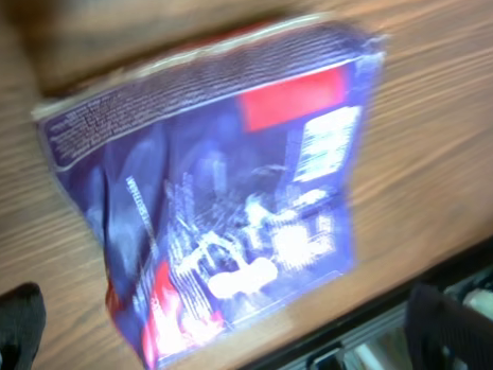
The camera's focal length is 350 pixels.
Prompt: Calculate the tool-frame translation, excluding approach, that aligns the gripper with the purple packet at 201,146.
A: left 5 millimeters, then up 30 millimeters B: left 5 millimeters, then down 30 millimeters
Response: A

Prompt: Along the gripper's forward direction, how far do the fingertips have left to the purple packet at 201,146?
A: 26 millimeters B: 16 millimeters C: 41 millimeters
Response: C

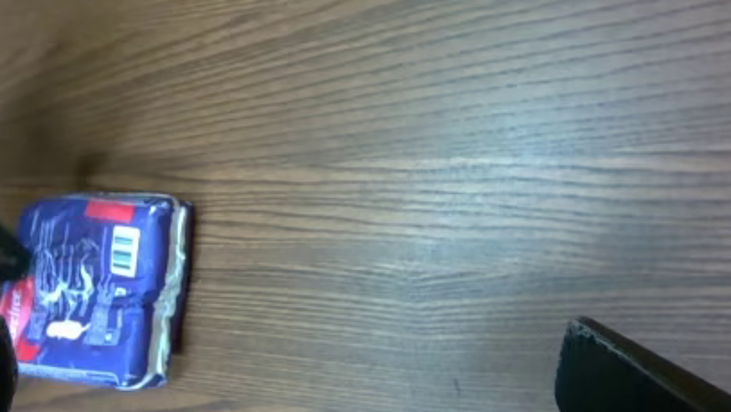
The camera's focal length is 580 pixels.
Prompt: Along the gripper's forward direction, how far do the fingertips have left to the purple packet at 90,310?
A: 242 millimeters B: 346 millimeters
Response: A

